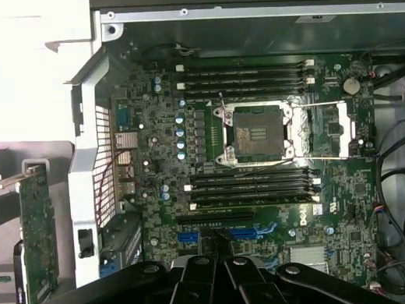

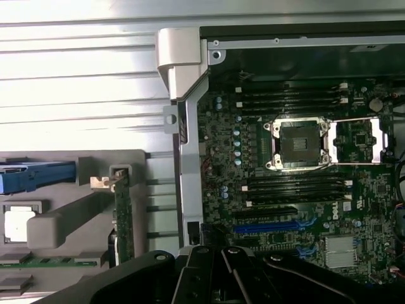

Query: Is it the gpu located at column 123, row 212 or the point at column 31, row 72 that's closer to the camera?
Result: the gpu located at column 123, row 212
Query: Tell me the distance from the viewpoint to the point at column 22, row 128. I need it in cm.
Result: 36.6 centimeters
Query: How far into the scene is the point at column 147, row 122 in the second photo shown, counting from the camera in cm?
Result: 36.9 centimeters
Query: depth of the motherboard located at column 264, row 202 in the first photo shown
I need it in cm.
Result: 35.9 centimeters
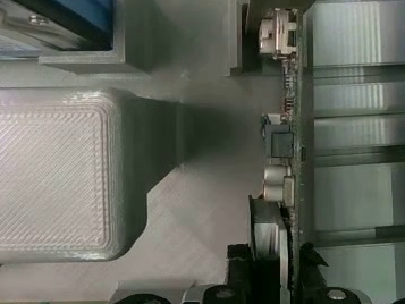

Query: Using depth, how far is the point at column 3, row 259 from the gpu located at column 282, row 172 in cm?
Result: 9.2 centimeters
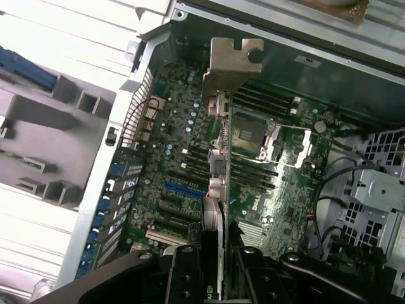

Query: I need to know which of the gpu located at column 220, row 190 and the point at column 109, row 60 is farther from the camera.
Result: the point at column 109, row 60
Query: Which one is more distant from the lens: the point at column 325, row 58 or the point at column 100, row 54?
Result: the point at column 100, row 54
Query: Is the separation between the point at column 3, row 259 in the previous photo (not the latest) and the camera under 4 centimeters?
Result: no
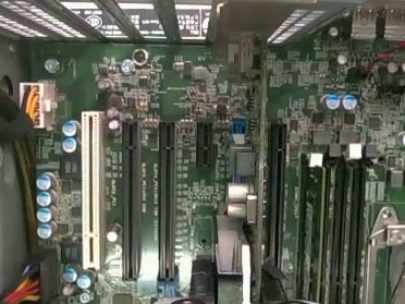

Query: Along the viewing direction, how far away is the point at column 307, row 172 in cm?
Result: 24.3 centimeters
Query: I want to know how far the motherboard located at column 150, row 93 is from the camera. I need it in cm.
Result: 24.1 centimeters
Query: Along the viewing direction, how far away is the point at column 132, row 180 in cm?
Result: 24.4 centimeters
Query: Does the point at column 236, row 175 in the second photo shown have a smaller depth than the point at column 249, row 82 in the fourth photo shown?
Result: yes
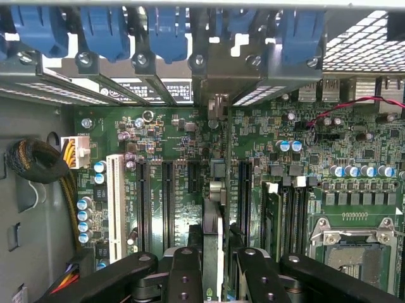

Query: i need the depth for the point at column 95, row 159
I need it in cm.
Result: 19.8 centimeters
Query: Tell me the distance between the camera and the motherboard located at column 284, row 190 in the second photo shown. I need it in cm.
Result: 35.6 centimeters
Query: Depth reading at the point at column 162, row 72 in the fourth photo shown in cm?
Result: 38.0 centimeters
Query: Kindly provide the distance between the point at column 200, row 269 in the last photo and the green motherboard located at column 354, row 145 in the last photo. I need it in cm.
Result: 17.6 centimeters
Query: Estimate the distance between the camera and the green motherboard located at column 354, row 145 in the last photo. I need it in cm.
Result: 20.3 centimeters
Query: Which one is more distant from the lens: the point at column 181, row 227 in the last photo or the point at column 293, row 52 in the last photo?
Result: the point at column 181, row 227 in the last photo
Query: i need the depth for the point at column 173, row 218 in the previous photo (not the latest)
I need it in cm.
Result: 24.7 centimeters
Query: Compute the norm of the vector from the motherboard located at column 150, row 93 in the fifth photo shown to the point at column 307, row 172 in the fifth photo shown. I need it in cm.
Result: 9.9 centimeters
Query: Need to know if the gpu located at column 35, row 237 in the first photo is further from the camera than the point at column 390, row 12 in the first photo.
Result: yes
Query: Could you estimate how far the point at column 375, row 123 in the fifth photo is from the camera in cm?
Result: 24.4 centimeters
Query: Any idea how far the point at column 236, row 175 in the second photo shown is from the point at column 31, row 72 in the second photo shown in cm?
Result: 33.7 centimeters
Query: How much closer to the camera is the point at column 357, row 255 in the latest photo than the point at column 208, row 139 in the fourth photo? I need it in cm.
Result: 19.7 centimeters
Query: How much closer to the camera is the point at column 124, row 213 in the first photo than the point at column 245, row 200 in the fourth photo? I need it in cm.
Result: 7.1 centimeters
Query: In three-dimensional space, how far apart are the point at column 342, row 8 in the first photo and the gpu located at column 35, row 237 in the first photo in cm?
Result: 34.4 centimeters
